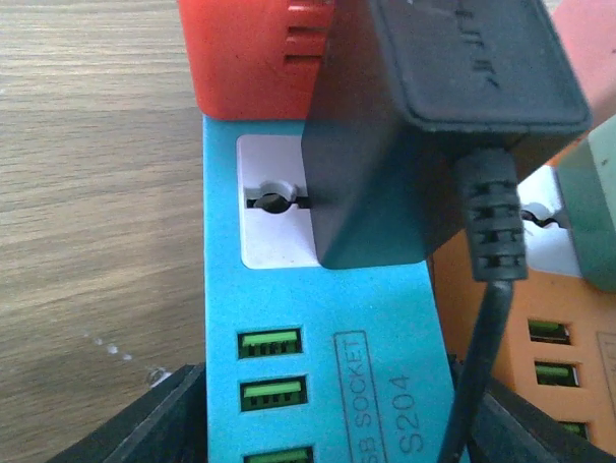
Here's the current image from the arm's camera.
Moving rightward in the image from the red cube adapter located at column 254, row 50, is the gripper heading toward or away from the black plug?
toward

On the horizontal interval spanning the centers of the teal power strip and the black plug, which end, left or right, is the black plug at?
right

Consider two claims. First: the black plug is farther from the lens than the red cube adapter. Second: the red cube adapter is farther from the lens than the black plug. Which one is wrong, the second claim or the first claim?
the first claim

